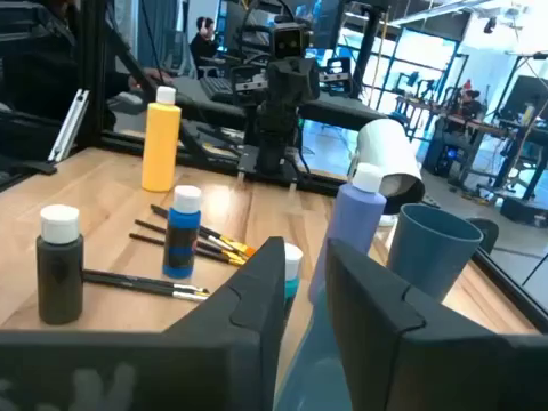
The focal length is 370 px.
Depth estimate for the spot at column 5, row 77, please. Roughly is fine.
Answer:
Roughly 74 cm
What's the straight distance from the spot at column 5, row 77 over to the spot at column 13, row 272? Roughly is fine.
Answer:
Roughly 57 cm
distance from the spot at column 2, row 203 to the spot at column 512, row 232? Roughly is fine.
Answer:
Roughly 404 cm
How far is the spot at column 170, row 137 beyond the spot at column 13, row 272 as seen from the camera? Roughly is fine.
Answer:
Roughly 22 cm
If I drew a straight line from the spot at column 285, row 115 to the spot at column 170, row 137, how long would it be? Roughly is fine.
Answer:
Roughly 23 cm
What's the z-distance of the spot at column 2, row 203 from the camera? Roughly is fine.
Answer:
Roughly 46 cm
